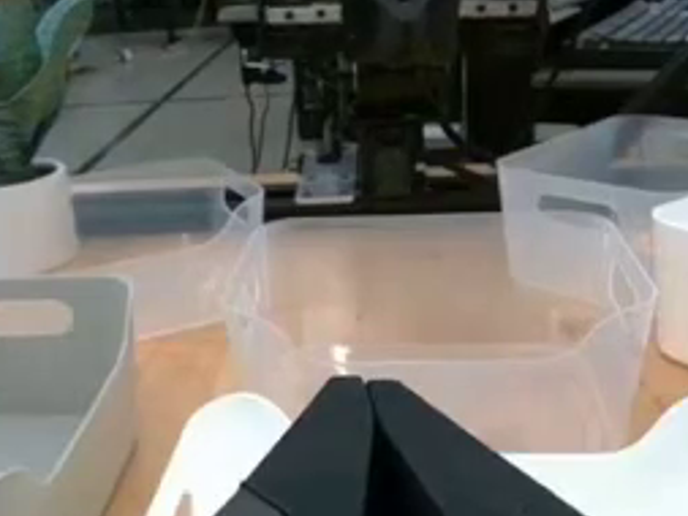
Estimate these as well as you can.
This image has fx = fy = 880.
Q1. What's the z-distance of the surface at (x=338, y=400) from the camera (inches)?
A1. 4.0 inches.

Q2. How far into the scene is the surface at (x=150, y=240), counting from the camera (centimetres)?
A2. 74.9 centimetres.

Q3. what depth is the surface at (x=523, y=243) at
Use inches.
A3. 23.5 inches.

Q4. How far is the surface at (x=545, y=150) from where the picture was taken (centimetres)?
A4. 64.0 centimetres.

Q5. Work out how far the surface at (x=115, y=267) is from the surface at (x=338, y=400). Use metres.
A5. 0.608 metres.

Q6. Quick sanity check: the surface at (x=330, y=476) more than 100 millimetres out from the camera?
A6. No.

